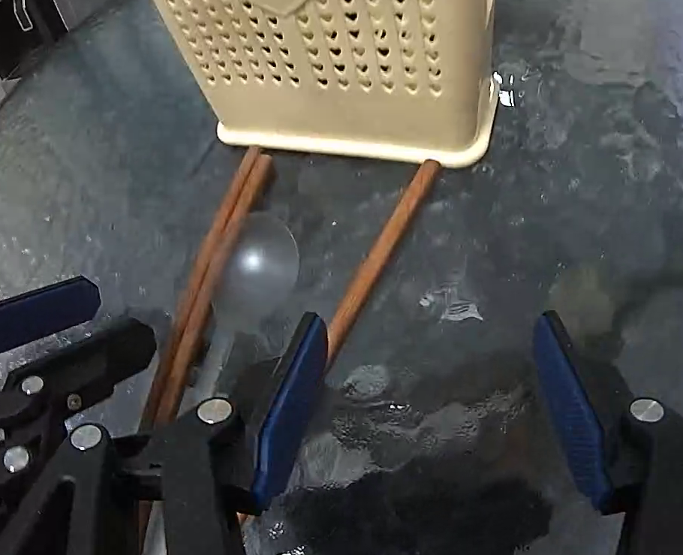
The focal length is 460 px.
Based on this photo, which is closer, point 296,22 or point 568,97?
point 296,22

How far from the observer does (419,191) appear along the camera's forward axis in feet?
0.566

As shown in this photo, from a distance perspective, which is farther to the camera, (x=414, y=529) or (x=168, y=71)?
(x=168, y=71)

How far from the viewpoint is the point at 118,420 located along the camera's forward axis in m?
0.163

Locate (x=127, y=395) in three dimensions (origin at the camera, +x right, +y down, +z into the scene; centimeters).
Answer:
(-8.7, 4.9, 16.8)

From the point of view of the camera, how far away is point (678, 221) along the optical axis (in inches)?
5.70

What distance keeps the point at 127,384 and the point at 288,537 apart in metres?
0.087

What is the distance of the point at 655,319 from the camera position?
13.1cm

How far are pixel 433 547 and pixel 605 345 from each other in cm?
8.5

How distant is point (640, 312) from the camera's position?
134 mm

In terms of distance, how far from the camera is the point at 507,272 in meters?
0.155

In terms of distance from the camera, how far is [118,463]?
7.7 cm

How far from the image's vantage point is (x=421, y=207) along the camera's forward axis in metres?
0.176

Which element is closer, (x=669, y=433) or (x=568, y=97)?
(x=669, y=433)

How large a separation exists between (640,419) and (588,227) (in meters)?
0.104

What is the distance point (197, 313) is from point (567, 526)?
5.74 inches

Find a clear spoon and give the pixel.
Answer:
(260, 268)

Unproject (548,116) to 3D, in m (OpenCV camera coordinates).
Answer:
(0.094, -0.073, 0.186)
